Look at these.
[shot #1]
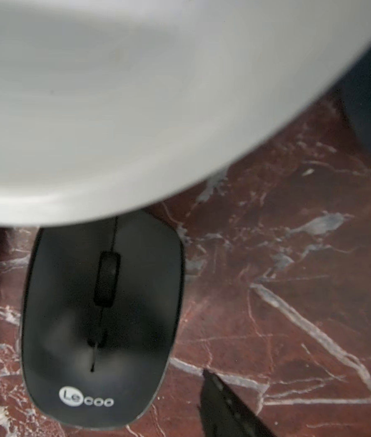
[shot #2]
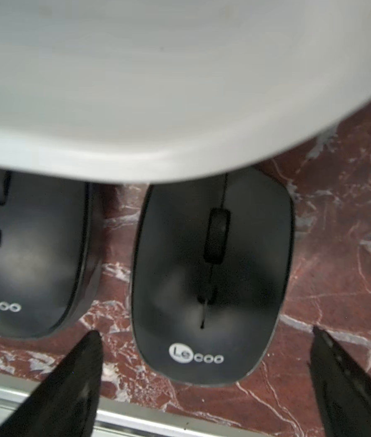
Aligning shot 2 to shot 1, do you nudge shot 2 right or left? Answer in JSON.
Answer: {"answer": "left"}
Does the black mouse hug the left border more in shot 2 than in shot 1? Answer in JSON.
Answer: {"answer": "no"}
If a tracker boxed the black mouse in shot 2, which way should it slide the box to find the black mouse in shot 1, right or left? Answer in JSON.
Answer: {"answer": "left"}
